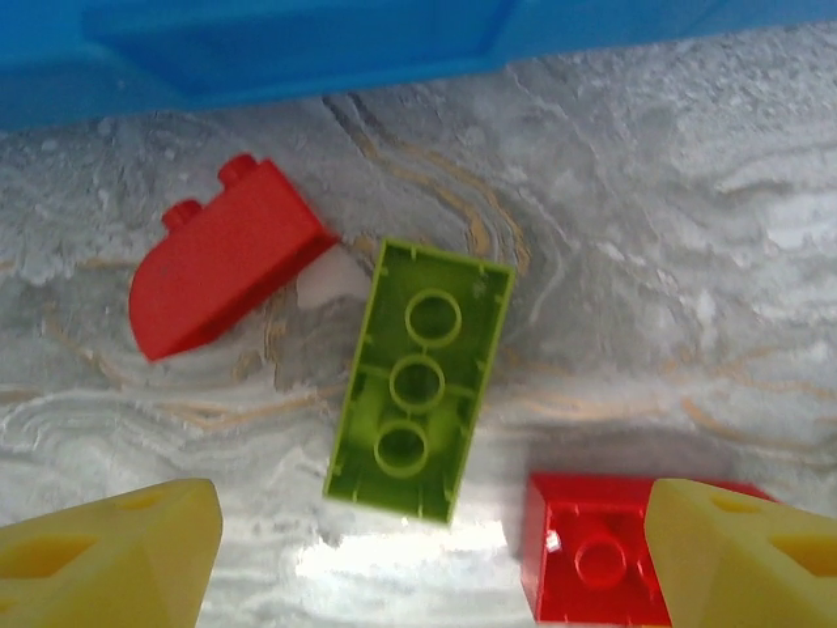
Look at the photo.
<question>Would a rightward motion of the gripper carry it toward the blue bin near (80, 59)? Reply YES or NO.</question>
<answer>NO</answer>
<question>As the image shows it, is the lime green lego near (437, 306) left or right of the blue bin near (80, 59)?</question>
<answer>right</answer>
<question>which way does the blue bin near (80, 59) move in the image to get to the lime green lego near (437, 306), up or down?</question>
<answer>down</answer>
